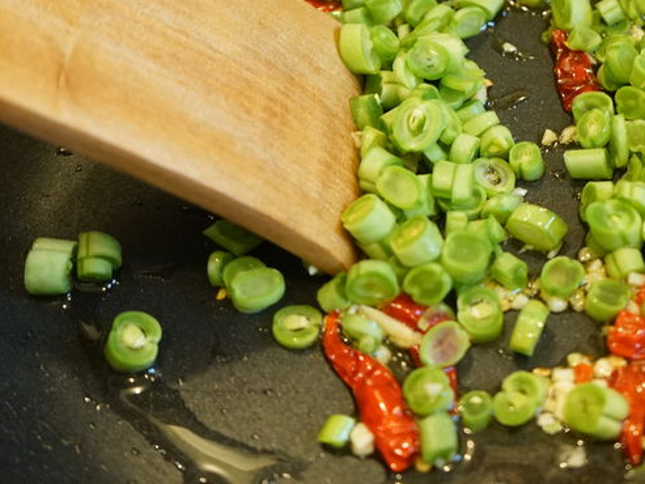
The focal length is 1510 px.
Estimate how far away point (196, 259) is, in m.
0.31
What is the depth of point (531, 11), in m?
0.34
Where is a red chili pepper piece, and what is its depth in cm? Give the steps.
Position in the image: (373, 398)
Edges: (325, 317), (411, 465)
Apparent size = √((411 − 325)² + (465 − 317)²) = 171 px
Actual size ≈ 3.2 cm
Distance = focal length × actual size / apparent size = 1510 × 3.2 / 171 = 28.3 cm
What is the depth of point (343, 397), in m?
0.29
